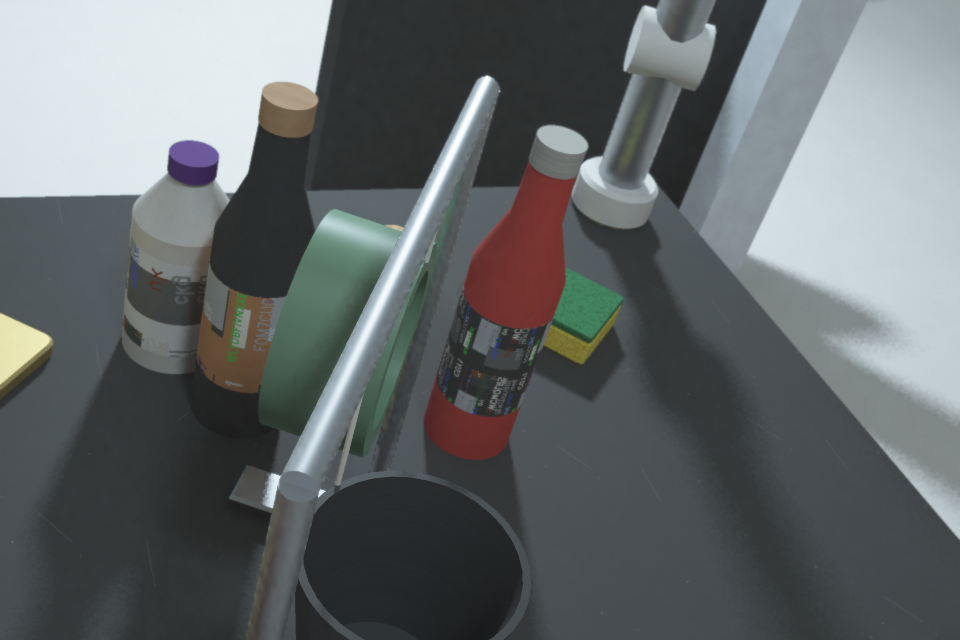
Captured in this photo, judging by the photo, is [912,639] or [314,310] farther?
[912,639]

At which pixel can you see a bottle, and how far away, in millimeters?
[506, 307], 712 millimeters

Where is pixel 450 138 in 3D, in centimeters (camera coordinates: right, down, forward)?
(-1.2, -7.4, 48.2)

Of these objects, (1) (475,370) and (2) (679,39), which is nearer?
(1) (475,370)

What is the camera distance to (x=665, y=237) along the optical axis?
107.4cm

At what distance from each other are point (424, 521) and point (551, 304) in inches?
11.17

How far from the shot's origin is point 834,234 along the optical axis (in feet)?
8.15

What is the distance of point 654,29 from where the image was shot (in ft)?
3.16

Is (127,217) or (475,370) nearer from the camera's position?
(475,370)

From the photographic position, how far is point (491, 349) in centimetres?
73.2

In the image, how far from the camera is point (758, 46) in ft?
6.12

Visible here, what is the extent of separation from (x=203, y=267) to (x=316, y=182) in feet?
3.87

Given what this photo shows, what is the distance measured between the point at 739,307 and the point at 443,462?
0.35 metres

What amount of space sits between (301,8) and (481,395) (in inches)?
83.21

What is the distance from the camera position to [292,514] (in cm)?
32.0

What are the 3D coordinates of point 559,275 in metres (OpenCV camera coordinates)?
(0.048, -0.027, 0.716)

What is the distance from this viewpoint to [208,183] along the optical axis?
719mm

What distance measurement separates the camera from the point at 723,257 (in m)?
2.10
